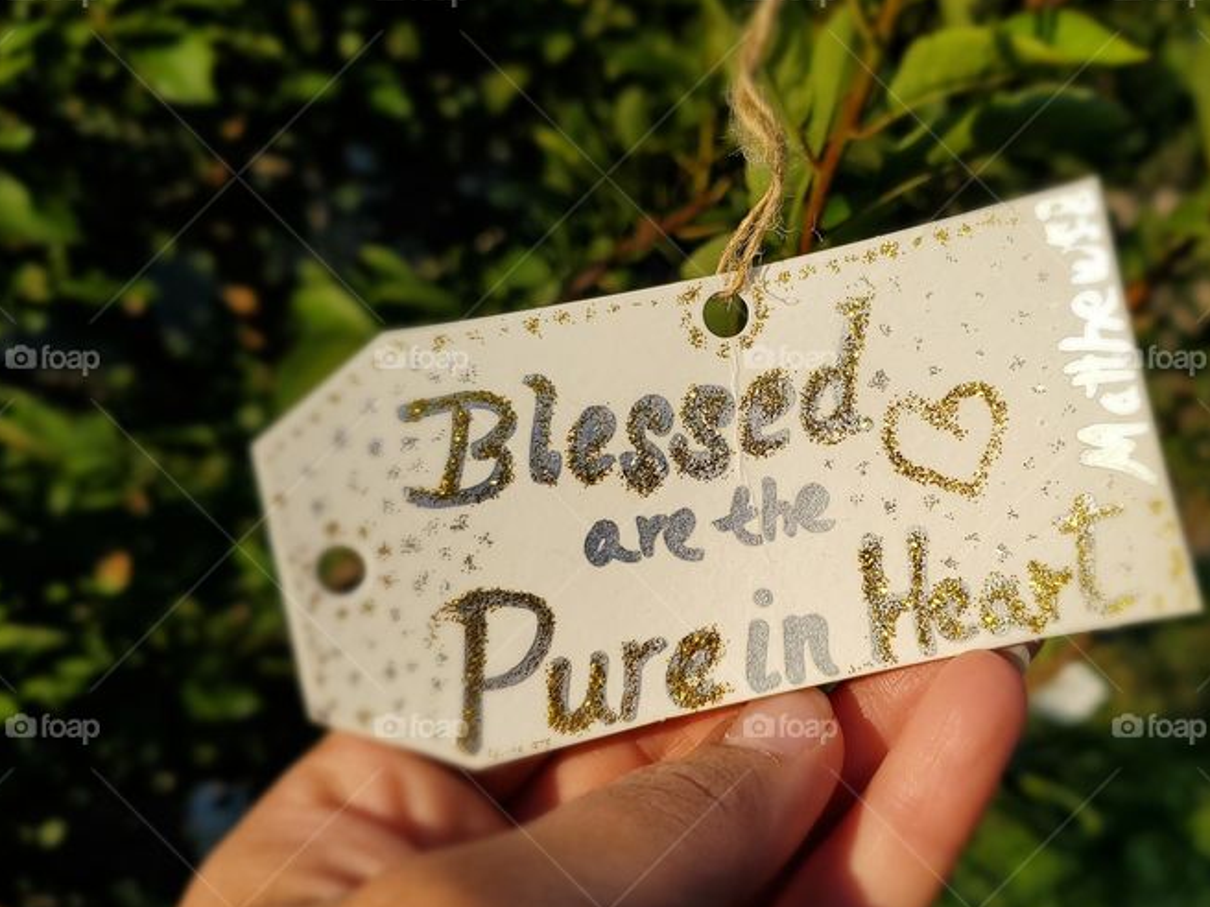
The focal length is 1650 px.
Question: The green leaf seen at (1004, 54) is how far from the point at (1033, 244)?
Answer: 35mm

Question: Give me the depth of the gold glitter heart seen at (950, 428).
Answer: 246mm

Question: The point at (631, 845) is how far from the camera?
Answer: 233mm

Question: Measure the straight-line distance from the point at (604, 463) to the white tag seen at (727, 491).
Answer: 19mm

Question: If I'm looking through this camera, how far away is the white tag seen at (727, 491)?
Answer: 249mm

